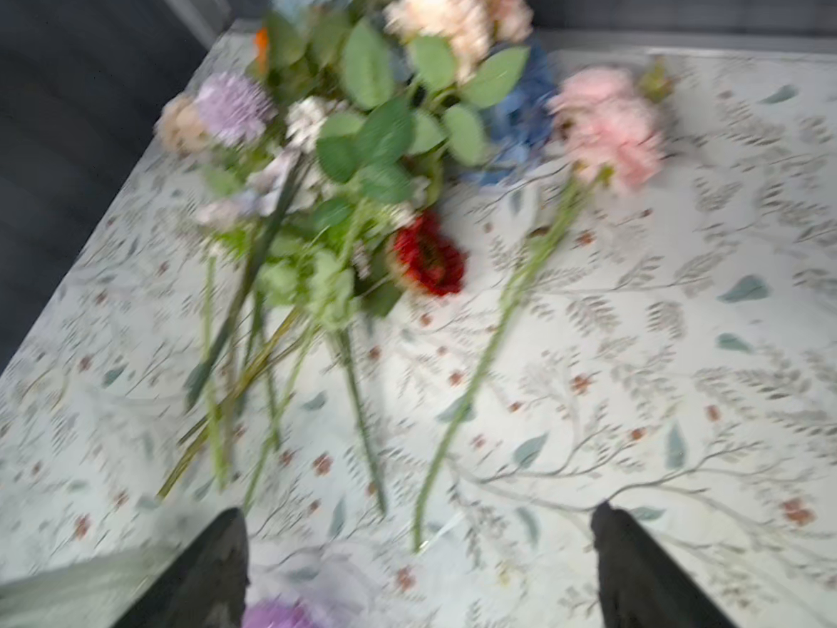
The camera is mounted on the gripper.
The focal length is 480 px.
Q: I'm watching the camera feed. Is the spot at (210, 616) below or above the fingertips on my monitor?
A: below
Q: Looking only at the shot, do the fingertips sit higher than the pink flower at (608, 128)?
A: nope
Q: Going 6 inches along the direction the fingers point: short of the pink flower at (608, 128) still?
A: yep
